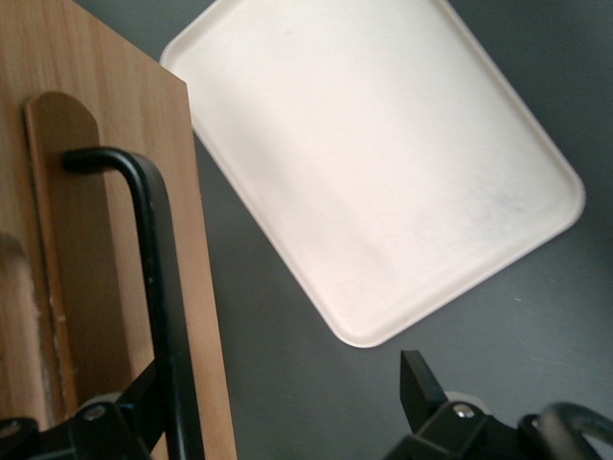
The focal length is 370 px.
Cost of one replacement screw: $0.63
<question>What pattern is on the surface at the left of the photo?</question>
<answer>Wood grain</answer>
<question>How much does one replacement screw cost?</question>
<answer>One replacement screw costs $0.63.</answer>
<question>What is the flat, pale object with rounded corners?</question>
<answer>A tray</answer>
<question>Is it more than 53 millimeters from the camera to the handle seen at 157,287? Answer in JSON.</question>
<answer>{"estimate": true}</answer>
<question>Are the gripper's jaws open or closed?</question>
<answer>Open</answer>
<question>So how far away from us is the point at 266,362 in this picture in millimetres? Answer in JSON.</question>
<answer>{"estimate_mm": 411}</answer>
